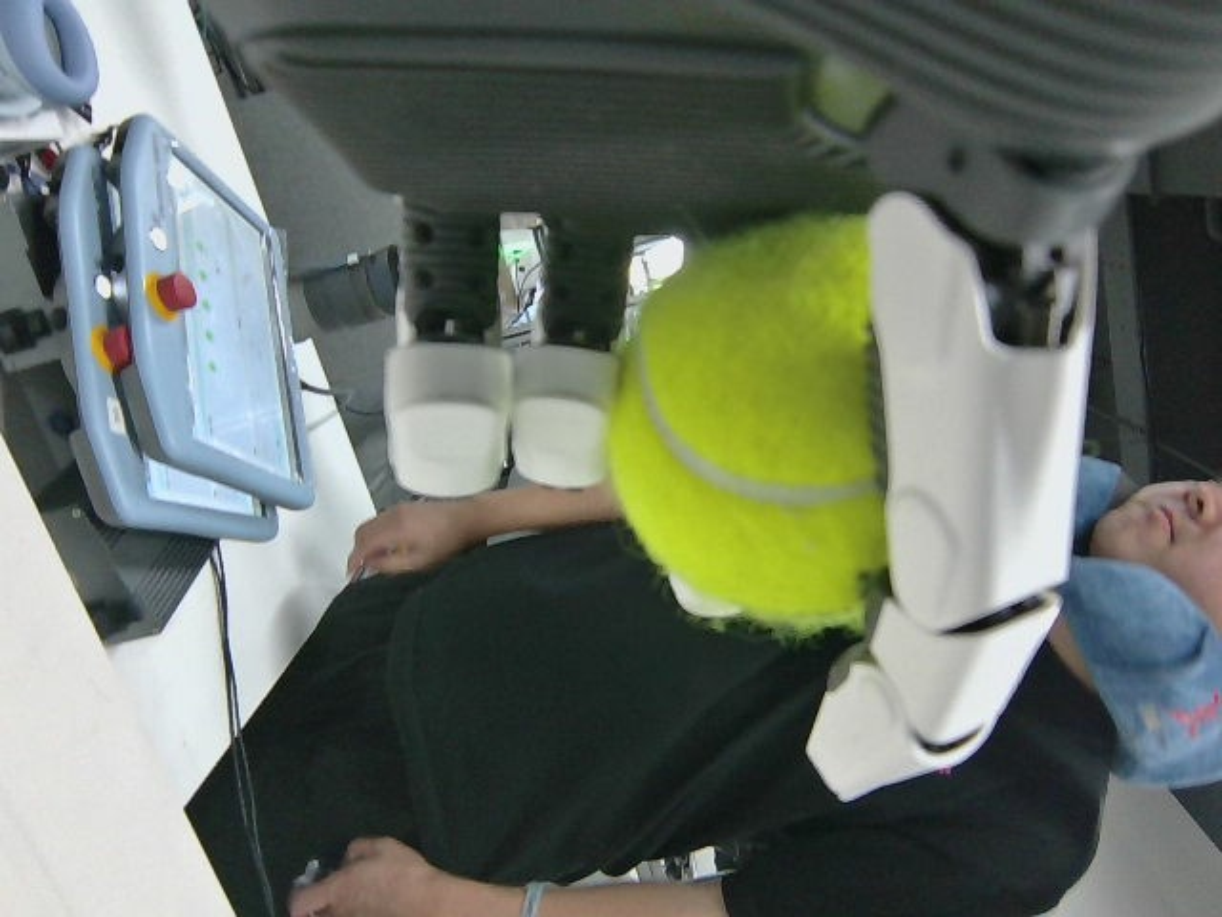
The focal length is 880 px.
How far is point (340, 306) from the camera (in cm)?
101.5
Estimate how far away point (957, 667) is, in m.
0.095
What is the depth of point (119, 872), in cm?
53.7
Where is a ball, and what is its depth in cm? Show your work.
Position in the image: (745, 453)
Endpoints: (734, 237), (752, 618)
Apparent span = √((752 - 734)² + (618 - 237)²) = 381 px
Real span ≈ 5.0 cm
Depth = focal length · real span / apparent span = 880 · 5.0 / 381 = 11.5 cm
